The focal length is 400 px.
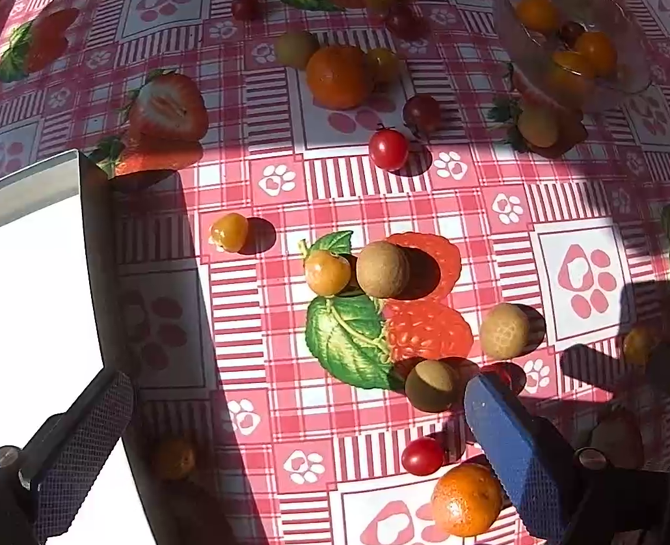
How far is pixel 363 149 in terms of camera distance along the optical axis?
21.7 cm

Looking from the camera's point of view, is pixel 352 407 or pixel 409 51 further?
pixel 409 51

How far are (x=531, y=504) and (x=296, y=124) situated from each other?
212 millimetres

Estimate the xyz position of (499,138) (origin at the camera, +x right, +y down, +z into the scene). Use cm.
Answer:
(10.3, -8.0, 22.2)

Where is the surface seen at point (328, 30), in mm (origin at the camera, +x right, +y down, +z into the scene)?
(-1, -161, 234)

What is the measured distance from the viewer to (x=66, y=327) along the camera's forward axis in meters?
0.186

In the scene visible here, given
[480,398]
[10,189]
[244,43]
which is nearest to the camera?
[480,398]

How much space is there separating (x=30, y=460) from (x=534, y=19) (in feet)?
1.108

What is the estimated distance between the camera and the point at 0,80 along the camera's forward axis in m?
0.222

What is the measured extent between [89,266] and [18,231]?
95 millimetres

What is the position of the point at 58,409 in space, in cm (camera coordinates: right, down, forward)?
(-15.2, 7.9, 17.6)

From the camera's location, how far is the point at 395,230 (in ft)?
0.684

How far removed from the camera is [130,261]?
0.198 meters

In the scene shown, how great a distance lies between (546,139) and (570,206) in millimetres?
44

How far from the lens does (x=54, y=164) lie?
0.173 meters

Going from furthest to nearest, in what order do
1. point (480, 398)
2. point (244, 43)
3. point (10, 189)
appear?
point (244, 43) → point (10, 189) → point (480, 398)

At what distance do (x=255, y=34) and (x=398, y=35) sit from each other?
3.77 inches

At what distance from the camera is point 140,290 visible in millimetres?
196

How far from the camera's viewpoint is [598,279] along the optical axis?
20.8cm

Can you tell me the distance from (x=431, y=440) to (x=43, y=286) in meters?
0.227

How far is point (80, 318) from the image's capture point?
0.188 metres

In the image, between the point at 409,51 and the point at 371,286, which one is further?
the point at 409,51
